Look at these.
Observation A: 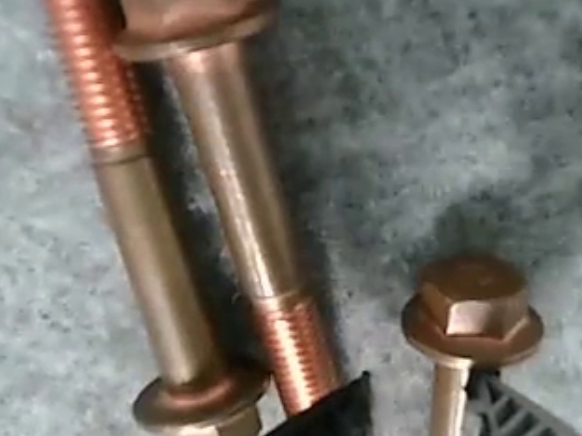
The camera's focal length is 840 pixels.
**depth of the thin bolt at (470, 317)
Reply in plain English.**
The depth is 4.6 inches.

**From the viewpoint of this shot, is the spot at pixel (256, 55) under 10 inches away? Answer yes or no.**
yes

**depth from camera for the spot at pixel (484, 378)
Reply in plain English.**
Roughly 4.7 inches.

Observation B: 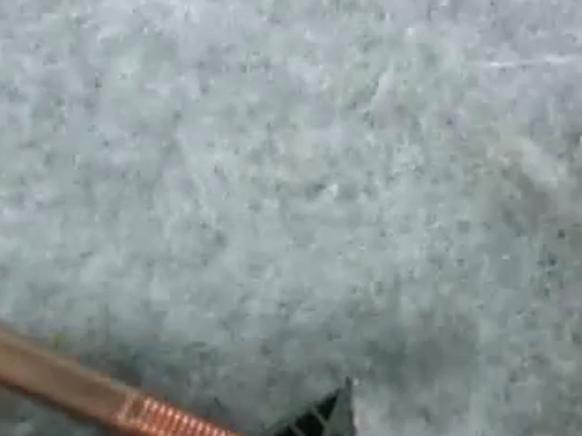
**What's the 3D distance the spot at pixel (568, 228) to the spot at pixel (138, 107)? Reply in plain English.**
Estimated: 4.0 inches.

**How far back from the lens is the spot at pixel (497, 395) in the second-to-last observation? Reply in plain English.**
The camera is 4.5 inches from the spot at pixel (497, 395) in the second-to-last observation.

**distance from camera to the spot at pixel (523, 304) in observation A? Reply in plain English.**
Its depth is about 4.6 inches.

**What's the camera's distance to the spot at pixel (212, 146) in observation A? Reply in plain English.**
Around 4.4 inches.

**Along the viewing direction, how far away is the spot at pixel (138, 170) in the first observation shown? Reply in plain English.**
About 4.6 inches.

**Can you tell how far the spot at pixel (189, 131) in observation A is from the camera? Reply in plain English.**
4.7 inches from the camera.

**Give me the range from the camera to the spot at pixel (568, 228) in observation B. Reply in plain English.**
7.6 inches, roughly.

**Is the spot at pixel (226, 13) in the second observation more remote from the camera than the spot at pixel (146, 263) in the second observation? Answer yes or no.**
yes

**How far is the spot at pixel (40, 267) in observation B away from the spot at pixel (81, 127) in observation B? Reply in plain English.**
My estimate is 1.3 inches.

